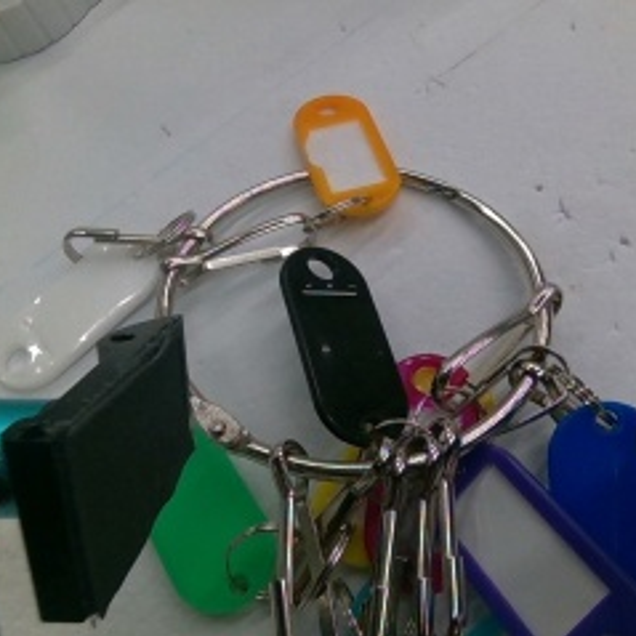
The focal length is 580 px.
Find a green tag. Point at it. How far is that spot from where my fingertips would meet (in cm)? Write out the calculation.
Where the fingertips would meet: at (408, 357), depth ≈ 11.4 cm
Green tag: at (208, 520), depth ≈ 12.0 cm
Ahead = object depth - fingertip depth = 12.0 - 11.4 = 0.6 cm
Right of the fingertips ≈ -4.1 cm
Down from the fingertips ≈ 3.4 cm
Distance = sqrt(ahead^2 + right^2 + down^2) = sqrt(0.6^2 + (-4.1)^2 + 3.4^2) = 5.4 cm
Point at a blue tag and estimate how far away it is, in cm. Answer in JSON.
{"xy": [610, 490], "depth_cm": 10.6}
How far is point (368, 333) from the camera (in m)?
0.125
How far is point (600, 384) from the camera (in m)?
0.128
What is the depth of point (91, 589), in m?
0.065
